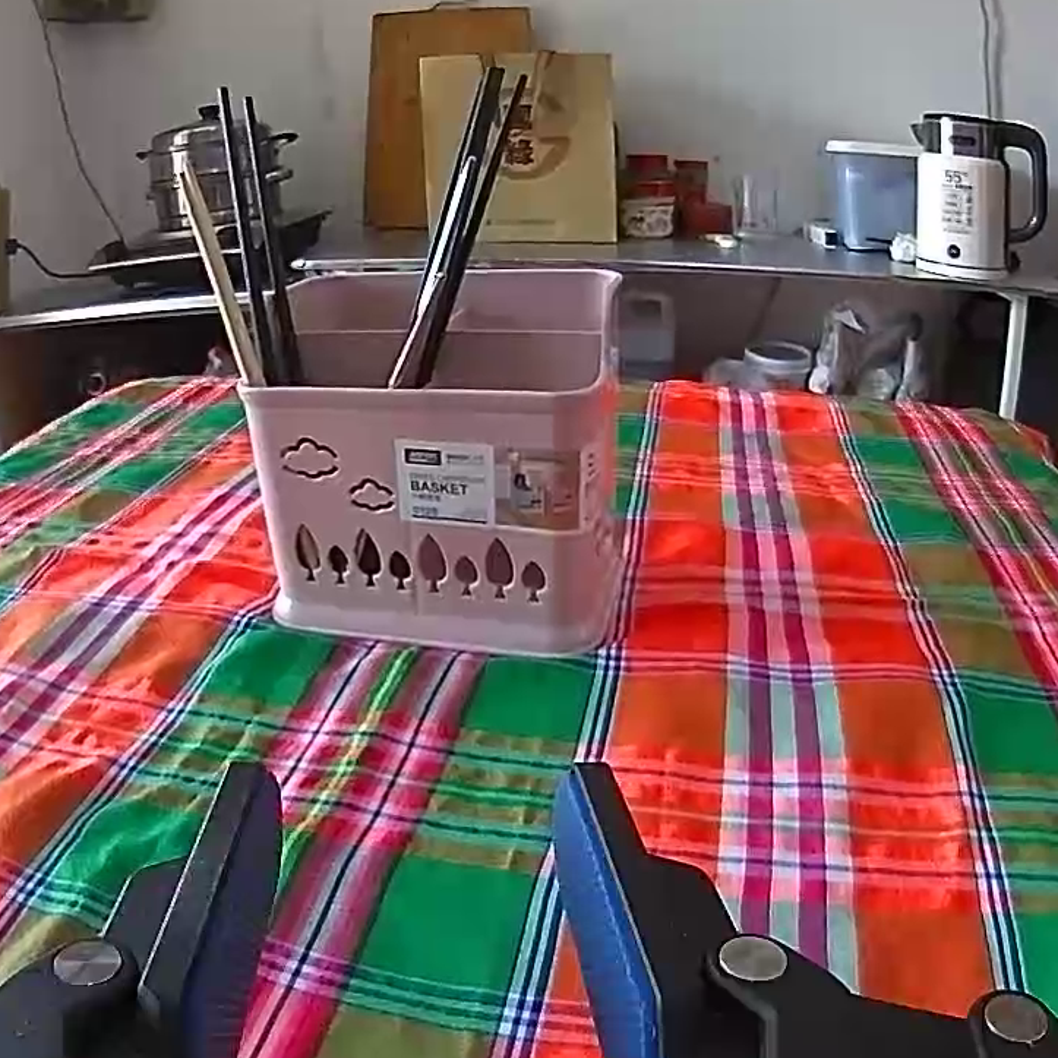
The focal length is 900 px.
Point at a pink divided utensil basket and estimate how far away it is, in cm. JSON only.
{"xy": [454, 509], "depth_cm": 34.9}
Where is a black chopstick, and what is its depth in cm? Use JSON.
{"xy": [274, 265], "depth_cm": 37.8}
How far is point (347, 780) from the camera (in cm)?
30.0
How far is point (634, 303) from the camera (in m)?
1.521
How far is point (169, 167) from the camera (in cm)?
143.8
